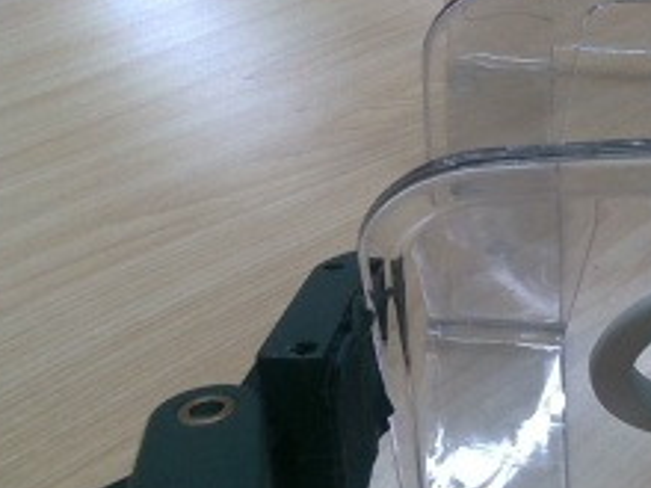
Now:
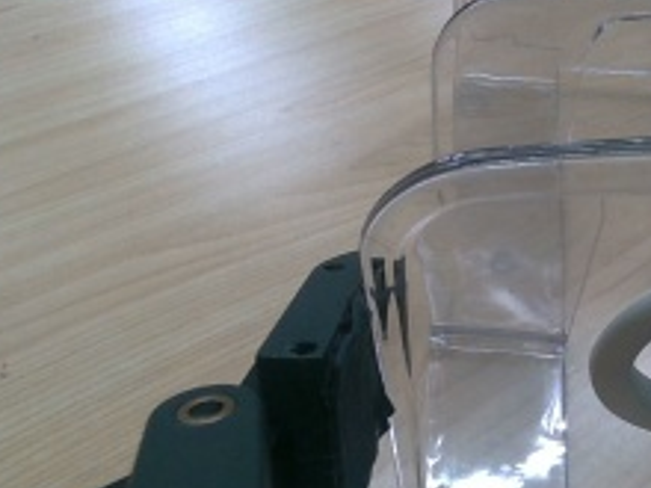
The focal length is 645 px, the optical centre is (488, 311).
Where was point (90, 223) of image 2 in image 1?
[59, 194]
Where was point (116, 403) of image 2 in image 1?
[91, 367]
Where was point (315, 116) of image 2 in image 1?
[280, 82]
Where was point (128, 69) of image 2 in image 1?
[92, 40]
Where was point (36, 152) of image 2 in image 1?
[2, 125]
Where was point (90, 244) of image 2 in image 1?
[60, 214]
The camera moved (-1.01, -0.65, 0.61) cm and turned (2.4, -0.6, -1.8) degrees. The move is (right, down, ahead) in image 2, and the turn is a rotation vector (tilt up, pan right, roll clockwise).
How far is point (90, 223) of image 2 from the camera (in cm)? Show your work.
Match in image 1: (59, 194)
Lens distortion: small
With the camera's turn undone = (59, 194) rotated by (-2.4, 0.6, 1.8) degrees = (75, 209)
Disparity in x = 75 − 90 = -15 px
Pixels from centre = 75 − 488 = -413 px
Depth = (focal length × move right − pixels from centre × move ahead) ÷ disparity = (645 × (-1.01) − (-413) × 0.61) ÷ (-15) = (-651.45 − (-251.93)) ÷ (-15) = -399.52 ÷ (-15) = 26.6 cm
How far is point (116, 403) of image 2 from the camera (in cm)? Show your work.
Match in image 1: (91, 367)
Lens distortion: small
With the camera's turn undone = (91, 367) rotated by (-2.4, 0.6, 1.8) degrees = (97, 381)
Disparity in y = 381 − 403 = -22 px
Pixels from centre = 381 − 311 = 70 px
Depth = (focal length × move down − pixels from centre × move ahead) ÷ disparity = (645 × (-0.65) − 70 × 0.61) ÷ (-22) = (-419.25 − 42.7) ÷ (-22) = -461.95 ÷ (-22) = 21.0 cm
